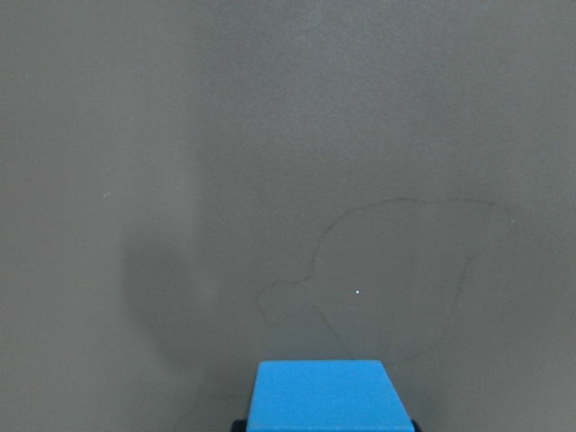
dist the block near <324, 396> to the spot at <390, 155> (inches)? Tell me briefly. About 4 in.
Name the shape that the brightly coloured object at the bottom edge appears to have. A trapezoid
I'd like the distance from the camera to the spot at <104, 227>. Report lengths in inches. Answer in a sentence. The spot at <104, 227> sits about 7 in away.
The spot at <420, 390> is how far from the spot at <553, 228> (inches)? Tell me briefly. Roughly 3 in.
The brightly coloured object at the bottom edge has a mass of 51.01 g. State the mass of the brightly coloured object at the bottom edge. Its mass is 51.01 g.
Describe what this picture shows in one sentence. A bright blue, flat-faced object sits at the bottom edge of the view in front of a plain grey surface with a faint, irregular dark outline on it.
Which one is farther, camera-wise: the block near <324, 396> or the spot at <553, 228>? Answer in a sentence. The more distant is the spot at <553, 228>.
